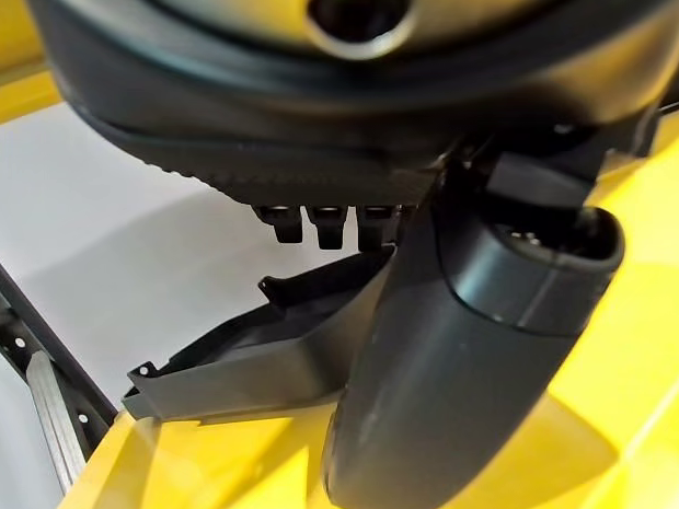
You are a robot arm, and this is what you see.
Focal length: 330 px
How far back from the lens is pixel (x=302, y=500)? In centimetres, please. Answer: 10.1 centimetres
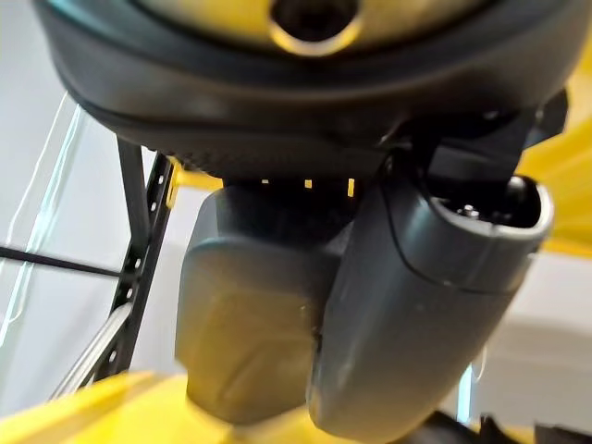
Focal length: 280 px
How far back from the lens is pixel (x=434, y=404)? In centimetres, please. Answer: 8.1 centimetres
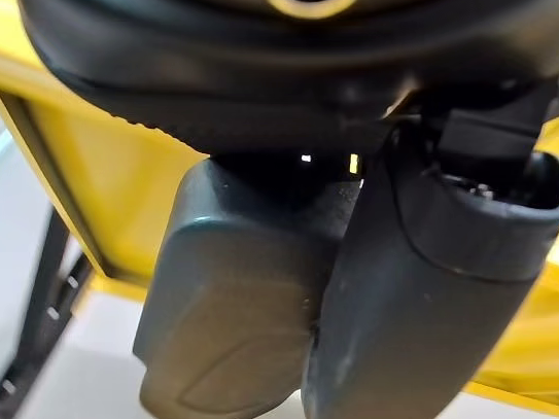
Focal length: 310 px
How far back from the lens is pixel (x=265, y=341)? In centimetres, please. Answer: 10.2 centimetres
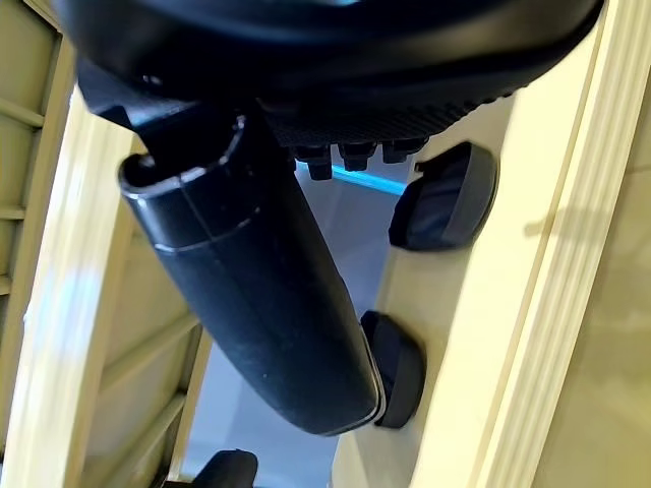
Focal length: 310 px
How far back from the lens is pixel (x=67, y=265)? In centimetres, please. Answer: 22.4 centimetres
